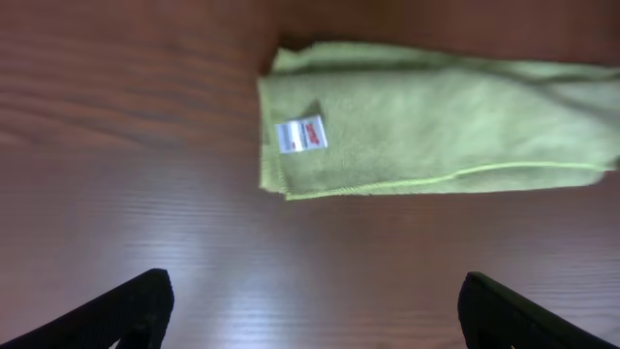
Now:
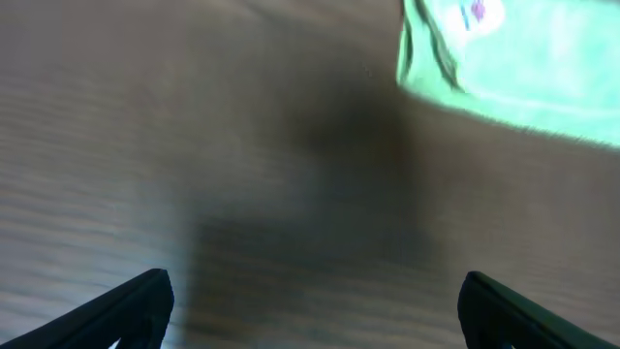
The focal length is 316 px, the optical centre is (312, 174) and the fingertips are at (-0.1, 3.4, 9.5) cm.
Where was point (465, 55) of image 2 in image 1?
[299, 168]
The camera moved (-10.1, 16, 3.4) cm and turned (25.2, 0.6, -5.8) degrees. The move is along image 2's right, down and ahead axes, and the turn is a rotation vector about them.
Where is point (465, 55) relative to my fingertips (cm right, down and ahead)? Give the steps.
In image 1: (299, 168)
Lens distortion: small
Corrected for the turn = (299, 168) rotated by (-25.2, -0.6, 5.8) degrees = (287, 314)
Shift in y = 314 − 55 = 259 px
Pixels from centre = 314 − 174 = 140 px
Depth = (focal length × move down − pixels from centre × move ahead) ÷ shift = (316 × 16 − 140 × 3.4) ÷ 259 = (5056 − 476) ÷ 259 = 4580 ÷ 259 = 17.7 cm
Right of the camera = (x − centre x) × depth ÷ focal length = (465 − 312) × 17.7 ÷ 316 = 8.6 cm
Down from the camera = (y − centre y) × depth ÷ focal length = (55 − 174) × 17.7 ÷ 316 = -6.7 cm
From the fingertips = (right, down, depth) − fingertips = (8.6, -6.7, 17.7) − (-0.1, 3.4, 9.5) = (8.7, -10.1, 8.2) cm
Is that point where the fingertips would close? no
